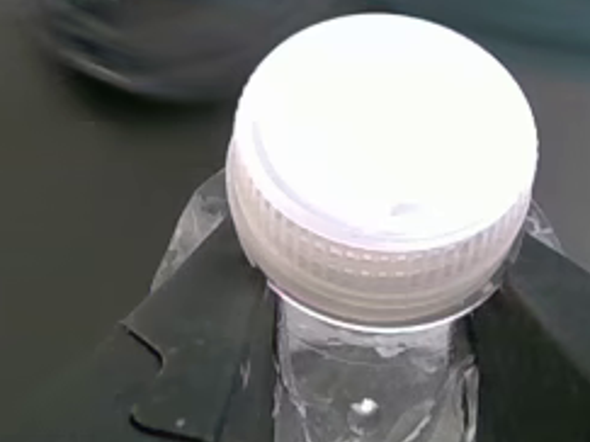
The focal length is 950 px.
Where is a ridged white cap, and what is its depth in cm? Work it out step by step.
Pixel: (382, 154)
Opposite edges: (352, 323), (409, 17)
Size in pixels = sqrt((409 - 352)^2 + (323 - 17)^2) = 311 px
Actual size ≈ 3.0 cm
Distance from the camera = focal length * actual size / size in pixels = 950 * 3.0 / 311 = 9.2 cm
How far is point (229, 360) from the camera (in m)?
0.067
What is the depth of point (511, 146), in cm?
8.4
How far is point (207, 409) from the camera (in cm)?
6.1
